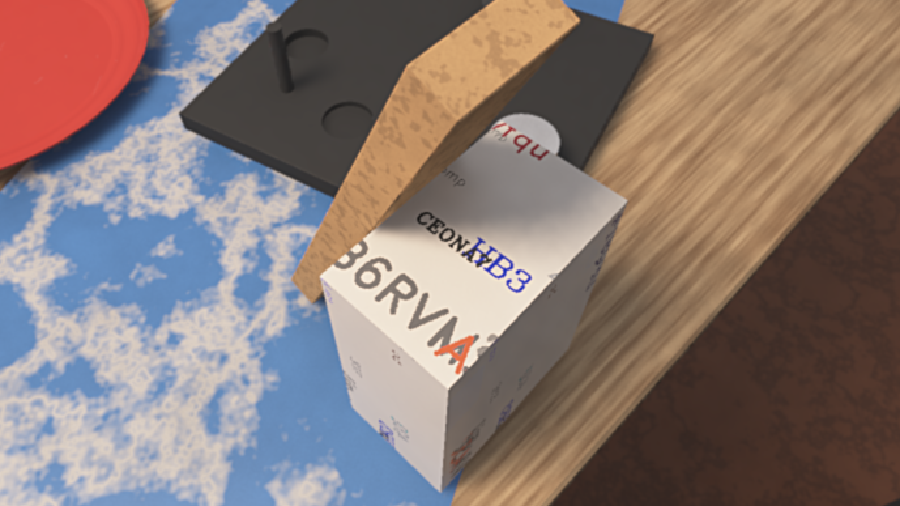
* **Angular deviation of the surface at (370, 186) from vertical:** 0°
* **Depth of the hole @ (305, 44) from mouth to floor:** 0.006m
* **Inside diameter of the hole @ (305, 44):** 0.029m
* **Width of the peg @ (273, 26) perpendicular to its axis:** 0.008m
